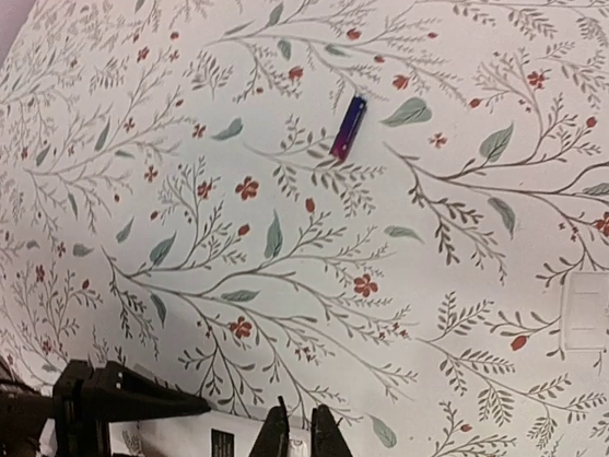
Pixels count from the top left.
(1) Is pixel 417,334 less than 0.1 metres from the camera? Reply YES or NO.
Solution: NO
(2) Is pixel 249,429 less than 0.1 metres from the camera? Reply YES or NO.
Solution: NO
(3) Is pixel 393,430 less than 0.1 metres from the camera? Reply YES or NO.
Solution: NO
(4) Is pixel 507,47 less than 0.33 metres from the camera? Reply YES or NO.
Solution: YES
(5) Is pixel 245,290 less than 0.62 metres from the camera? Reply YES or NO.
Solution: YES
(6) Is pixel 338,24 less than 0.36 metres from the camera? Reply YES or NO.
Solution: YES
